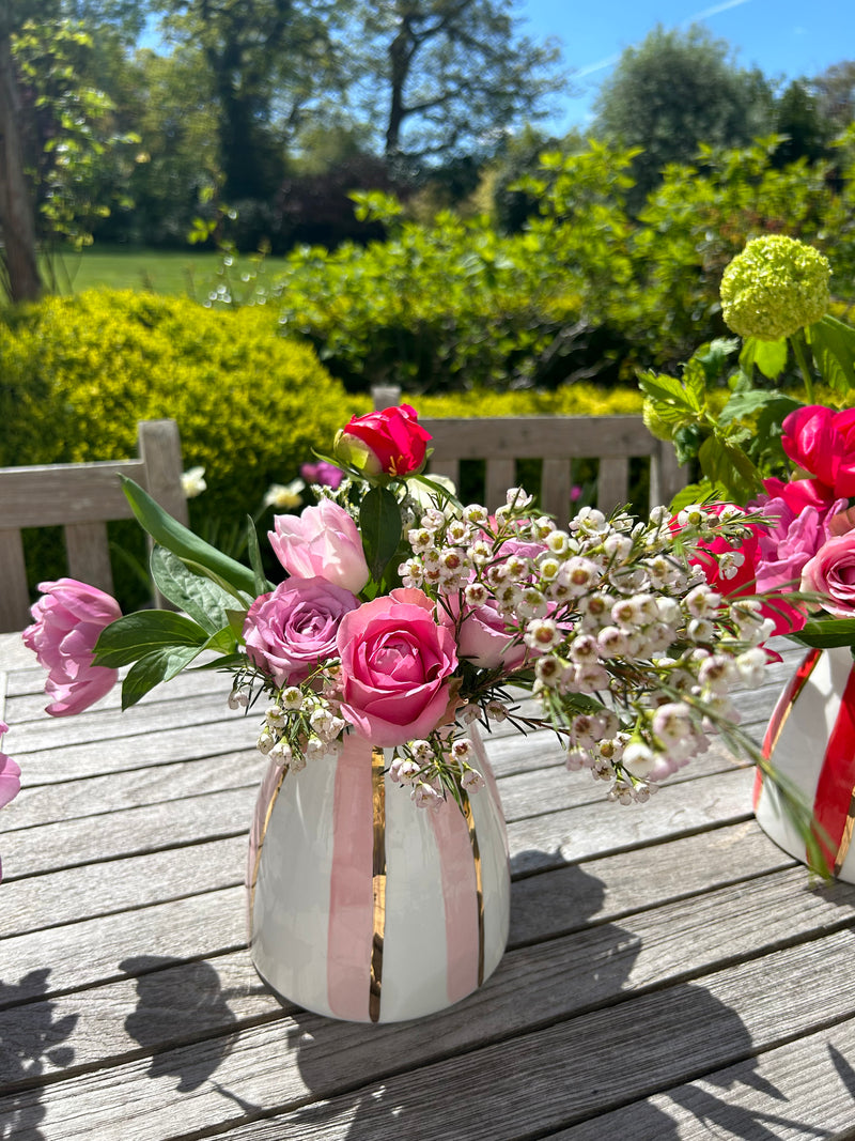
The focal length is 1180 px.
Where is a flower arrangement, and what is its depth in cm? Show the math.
Location: (440, 622)
Edge pixels: (35, 605), (765, 633)
Span in the image = sqrt((765 - 35)**2 + (633 - 605)**2) = 731 px
Actual span ~ 41.0 cm
Distance = focal length * actual span / span in the image = 1180 * 41.0 / 731 = 66.2 cm
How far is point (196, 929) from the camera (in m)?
0.853
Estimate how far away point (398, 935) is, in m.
0.740
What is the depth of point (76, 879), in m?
0.906
